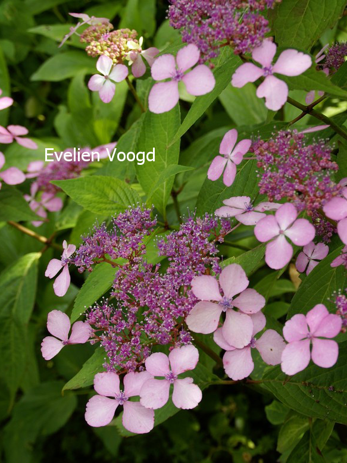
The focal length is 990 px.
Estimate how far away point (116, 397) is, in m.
0.44
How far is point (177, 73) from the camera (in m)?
0.44
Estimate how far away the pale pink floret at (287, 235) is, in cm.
41.9
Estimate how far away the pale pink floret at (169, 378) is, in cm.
43.5
